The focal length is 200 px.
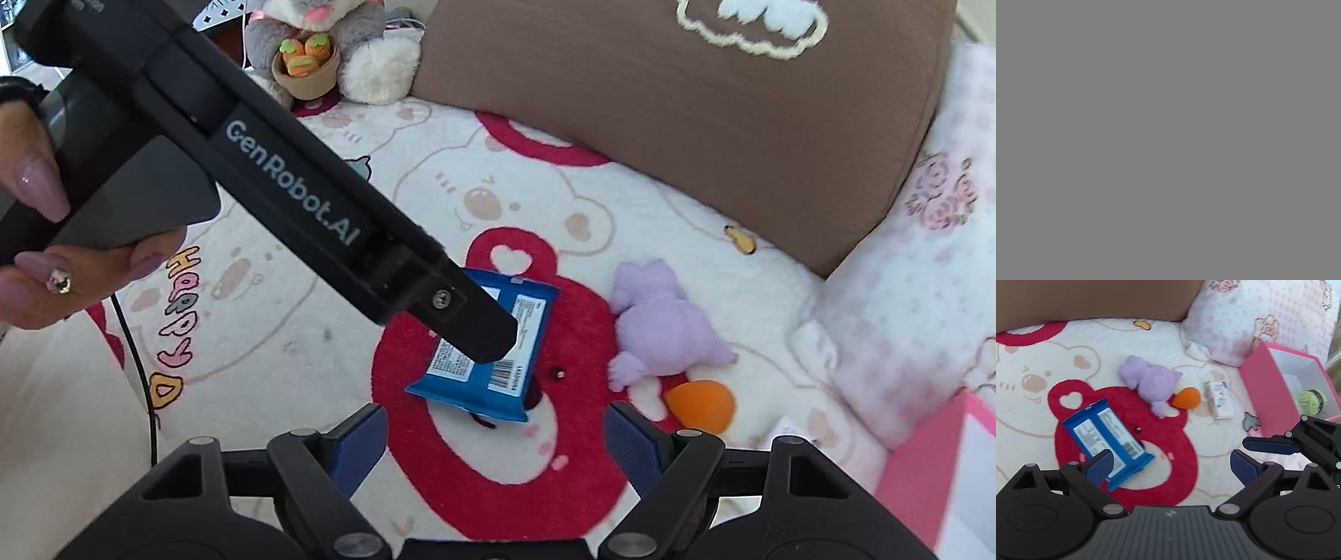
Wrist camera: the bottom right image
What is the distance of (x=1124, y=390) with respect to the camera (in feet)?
1.118

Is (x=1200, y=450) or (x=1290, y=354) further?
(x=1290, y=354)

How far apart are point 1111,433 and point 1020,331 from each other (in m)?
0.307

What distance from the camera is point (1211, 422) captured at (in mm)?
382

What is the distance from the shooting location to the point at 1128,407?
1.086 feet

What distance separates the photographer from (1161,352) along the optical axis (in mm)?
402

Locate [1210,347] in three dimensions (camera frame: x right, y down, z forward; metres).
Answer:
(0.095, -0.161, 0.414)

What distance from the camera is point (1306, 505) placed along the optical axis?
0.180ft

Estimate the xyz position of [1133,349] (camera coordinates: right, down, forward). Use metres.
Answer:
(-0.070, -0.143, 0.379)

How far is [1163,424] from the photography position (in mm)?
341

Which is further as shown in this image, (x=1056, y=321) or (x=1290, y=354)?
(x=1290, y=354)

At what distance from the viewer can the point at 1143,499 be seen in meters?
0.276

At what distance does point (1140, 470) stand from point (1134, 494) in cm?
4.1

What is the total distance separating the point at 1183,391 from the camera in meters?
0.357

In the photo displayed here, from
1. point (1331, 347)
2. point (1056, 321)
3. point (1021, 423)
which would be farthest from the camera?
point (1331, 347)

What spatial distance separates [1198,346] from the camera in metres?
0.419

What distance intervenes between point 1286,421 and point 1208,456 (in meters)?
0.172

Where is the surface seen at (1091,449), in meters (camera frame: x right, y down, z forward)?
(-0.108, 0.043, 0.264)

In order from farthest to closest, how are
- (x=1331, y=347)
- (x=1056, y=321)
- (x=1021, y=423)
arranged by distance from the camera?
(x=1331, y=347)
(x=1056, y=321)
(x=1021, y=423)

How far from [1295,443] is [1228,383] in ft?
0.971

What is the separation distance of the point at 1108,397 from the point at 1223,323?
288mm

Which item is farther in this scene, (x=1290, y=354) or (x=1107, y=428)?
(x=1290, y=354)
